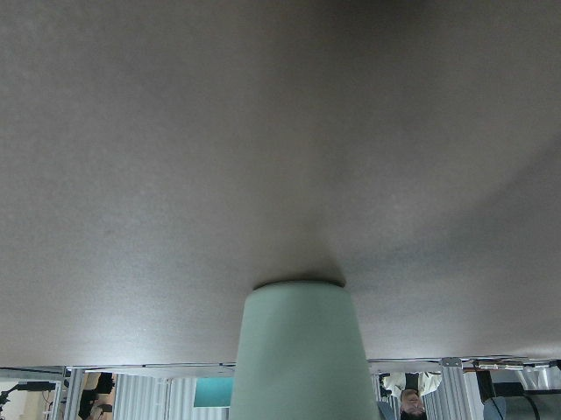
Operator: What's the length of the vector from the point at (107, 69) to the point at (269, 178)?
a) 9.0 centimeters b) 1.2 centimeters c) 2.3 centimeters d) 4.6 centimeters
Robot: d
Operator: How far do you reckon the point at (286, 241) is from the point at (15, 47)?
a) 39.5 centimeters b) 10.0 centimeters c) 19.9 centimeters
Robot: b
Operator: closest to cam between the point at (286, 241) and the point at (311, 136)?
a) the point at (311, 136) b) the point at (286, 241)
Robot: a
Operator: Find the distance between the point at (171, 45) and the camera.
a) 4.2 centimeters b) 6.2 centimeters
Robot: b
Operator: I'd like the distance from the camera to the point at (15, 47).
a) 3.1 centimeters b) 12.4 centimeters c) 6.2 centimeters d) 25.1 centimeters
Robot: c
